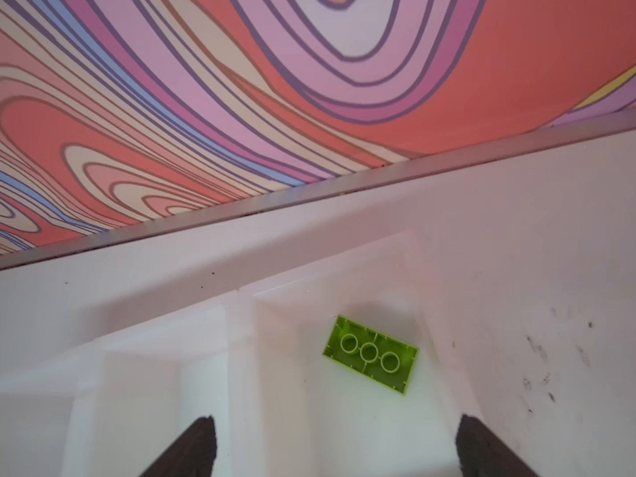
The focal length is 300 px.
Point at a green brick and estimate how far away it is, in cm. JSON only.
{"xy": [386, 367], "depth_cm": 21.2}
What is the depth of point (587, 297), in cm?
21.4
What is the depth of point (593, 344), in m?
0.202
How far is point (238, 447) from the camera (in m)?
0.162
